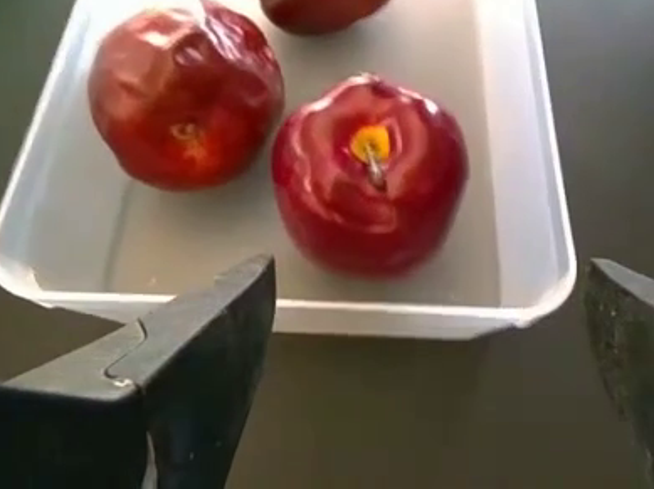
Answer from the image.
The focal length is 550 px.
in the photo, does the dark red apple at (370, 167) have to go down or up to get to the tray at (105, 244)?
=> down
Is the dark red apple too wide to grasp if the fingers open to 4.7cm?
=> yes
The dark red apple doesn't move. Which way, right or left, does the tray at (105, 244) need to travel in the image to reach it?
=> right
